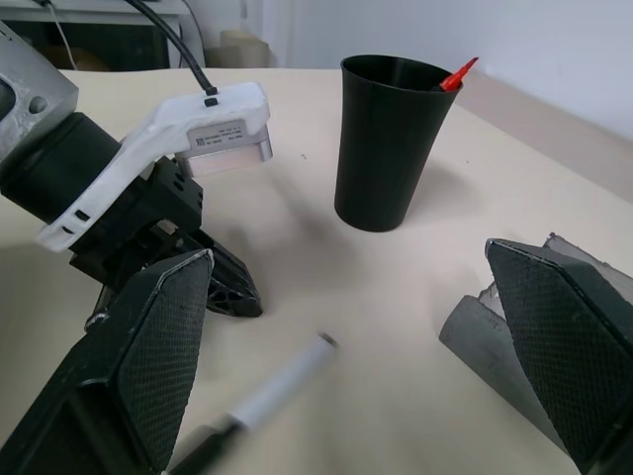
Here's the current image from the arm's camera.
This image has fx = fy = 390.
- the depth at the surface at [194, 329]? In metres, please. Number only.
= 0.09
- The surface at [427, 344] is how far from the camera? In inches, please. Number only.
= 9
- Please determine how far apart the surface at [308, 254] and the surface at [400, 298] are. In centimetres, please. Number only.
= 7
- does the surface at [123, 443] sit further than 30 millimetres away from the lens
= yes
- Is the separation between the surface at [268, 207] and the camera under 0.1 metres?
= no
